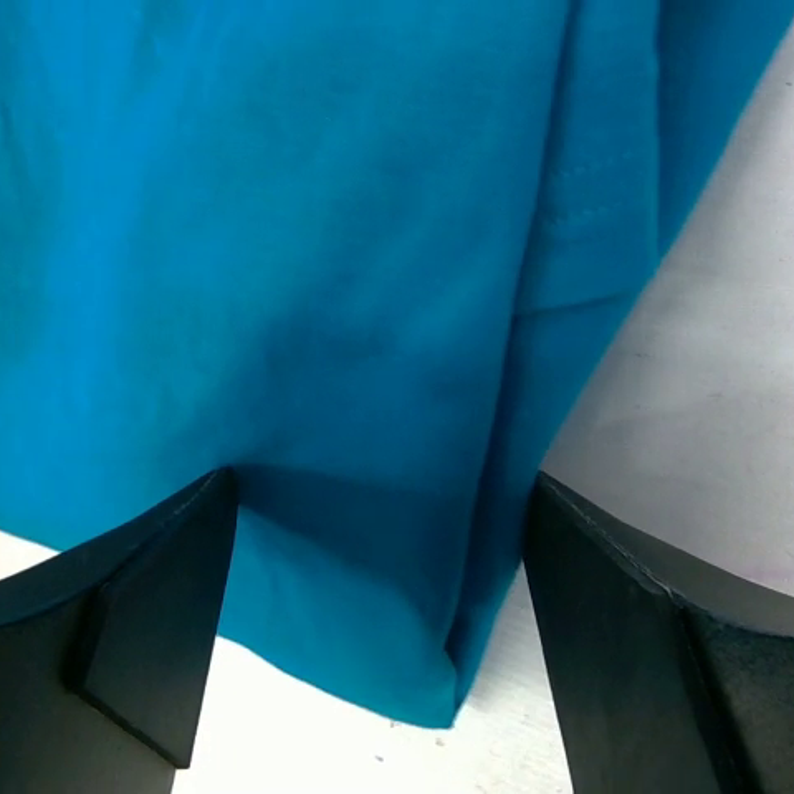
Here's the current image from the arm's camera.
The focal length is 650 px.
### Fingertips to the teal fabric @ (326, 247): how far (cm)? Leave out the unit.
5.5

